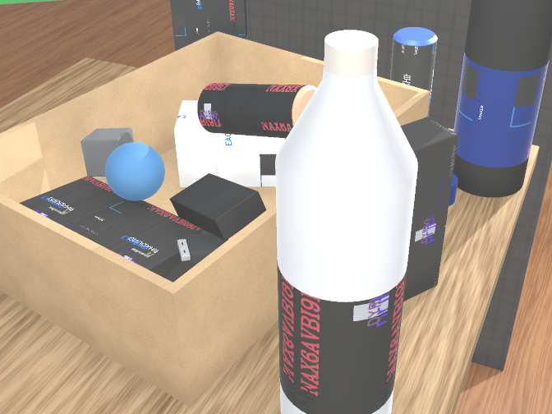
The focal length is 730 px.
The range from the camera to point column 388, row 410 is 21.8 inches.
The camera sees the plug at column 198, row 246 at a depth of 25.0 inches.
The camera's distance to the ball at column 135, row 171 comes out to 27.0 inches.
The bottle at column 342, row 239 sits 17.0 inches from the camera.
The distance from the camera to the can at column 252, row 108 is 28.5 inches.
